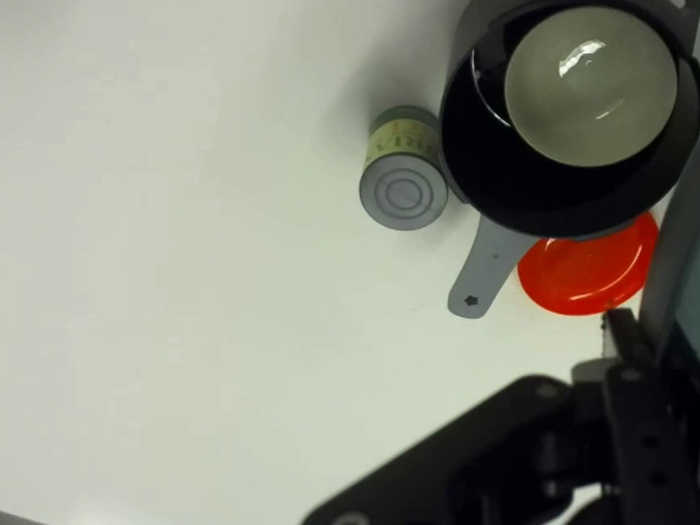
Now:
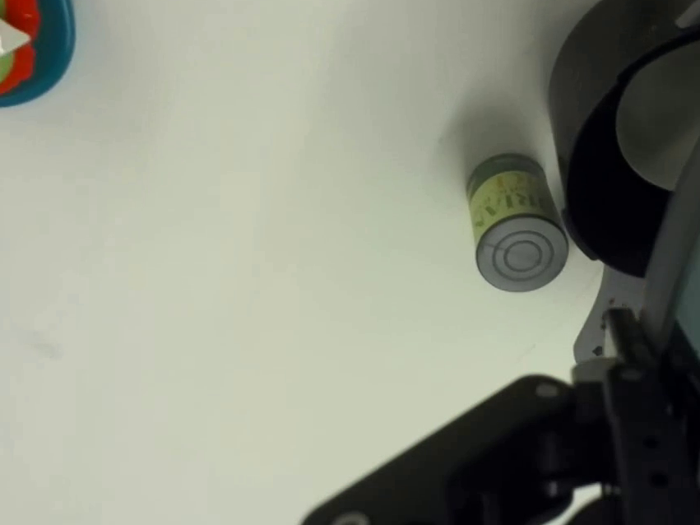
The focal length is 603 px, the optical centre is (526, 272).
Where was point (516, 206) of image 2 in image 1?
[403, 146]
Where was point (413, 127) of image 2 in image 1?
[321, 66]
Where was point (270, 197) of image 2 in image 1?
[174, 112]
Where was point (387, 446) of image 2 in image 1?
[269, 389]
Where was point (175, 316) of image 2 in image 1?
[63, 219]
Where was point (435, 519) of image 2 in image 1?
on the gripper
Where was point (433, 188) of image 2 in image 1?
[337, 129]
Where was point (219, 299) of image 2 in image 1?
[111, 208]
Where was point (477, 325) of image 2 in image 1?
[369, 275]
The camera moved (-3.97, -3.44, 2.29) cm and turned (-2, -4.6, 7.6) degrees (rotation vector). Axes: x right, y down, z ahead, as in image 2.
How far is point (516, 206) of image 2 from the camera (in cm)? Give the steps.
In image 1: (403, 146)
Lens distortion: small
Without the rotation = (403, 146) rotated by (2, 4.6, -7.6) degrees = (435, 140)
Shift in x = 435 - 516 = -81 px
Pixels from centre = 435 - 526 = -91 px
Depth = (focal length * move right - pixels from centre * move ahead) / shift = (603 * (-3.97) - (-91) * 2.29) / (-81) = (-2393.91 - (-208.39)) / (-81) = -2185.52 / (-81) = 27.0 cm
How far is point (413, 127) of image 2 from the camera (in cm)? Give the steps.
In image 1: (321, 66)
Lens distortion: small
Without the rotation = (321, 66) rotated by (2, 4.6, -7.6) degrees = (345, 73)
Shift in x = 345 - 413 = -68 px
Pixels from centre = 345 - 526 = -181 px
Depth = (focal length * move right - pixels from centre * move ahead) / shift = (603 * (-3.97) - (-181) * 2.29) / (-68) = (-2393.91 - (-414.49)) / (-68) = -1979.42 / (-68) = 29.1 cm
